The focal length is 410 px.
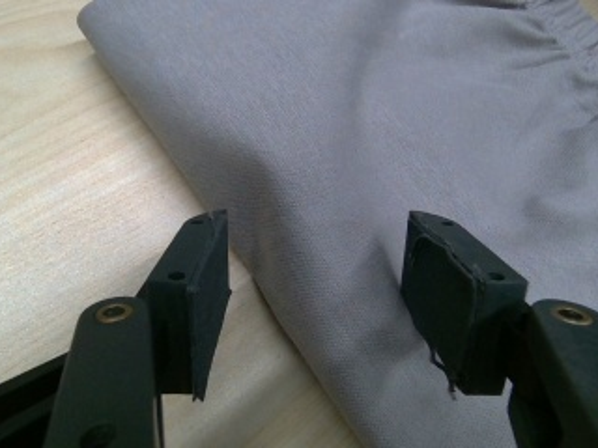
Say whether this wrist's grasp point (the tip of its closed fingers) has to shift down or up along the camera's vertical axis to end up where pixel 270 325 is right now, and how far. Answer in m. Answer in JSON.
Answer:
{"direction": "down", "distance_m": 0.022}

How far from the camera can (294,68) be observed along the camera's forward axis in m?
0.13

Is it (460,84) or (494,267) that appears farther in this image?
(460,84)

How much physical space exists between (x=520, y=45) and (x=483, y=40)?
0.84 inches

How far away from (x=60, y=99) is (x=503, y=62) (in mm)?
181

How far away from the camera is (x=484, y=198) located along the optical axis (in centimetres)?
14.3

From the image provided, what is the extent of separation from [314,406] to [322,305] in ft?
0.12

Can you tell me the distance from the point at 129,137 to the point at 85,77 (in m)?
0.03

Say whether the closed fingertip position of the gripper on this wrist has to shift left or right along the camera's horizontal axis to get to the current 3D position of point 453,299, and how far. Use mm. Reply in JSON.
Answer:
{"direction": "right", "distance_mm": 25}

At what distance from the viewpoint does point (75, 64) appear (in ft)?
0.46

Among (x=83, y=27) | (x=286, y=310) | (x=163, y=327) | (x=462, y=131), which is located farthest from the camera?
(x=462, y=131)

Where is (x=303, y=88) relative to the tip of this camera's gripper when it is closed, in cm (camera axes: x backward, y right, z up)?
(-1.1, -0.4, 4.9)

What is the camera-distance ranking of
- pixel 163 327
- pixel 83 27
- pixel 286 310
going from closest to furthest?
pixel 163 327 < pixel 286 310 < pixel 83 27

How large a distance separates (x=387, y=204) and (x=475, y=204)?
0.04 meters

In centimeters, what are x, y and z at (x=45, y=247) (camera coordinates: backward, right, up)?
(-11.1, -7.1, -0.7)

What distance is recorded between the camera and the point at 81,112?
0.434 ft

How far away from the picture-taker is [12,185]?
0.12m

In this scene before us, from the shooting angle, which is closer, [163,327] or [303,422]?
[163,327]

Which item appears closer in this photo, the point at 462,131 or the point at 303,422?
the point at 303,422

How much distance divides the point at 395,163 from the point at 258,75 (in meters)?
0.05

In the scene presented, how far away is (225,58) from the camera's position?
0.12m

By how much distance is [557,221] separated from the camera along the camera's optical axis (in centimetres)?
14.5

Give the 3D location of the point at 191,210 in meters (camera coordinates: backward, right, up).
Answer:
(-0.121, -0.032, 0.004)

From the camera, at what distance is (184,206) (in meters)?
0.12

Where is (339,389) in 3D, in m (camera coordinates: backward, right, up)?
(-0.092, 0.009, -0.037)

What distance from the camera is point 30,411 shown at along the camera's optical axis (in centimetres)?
5.9

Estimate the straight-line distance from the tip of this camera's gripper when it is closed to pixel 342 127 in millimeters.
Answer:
39
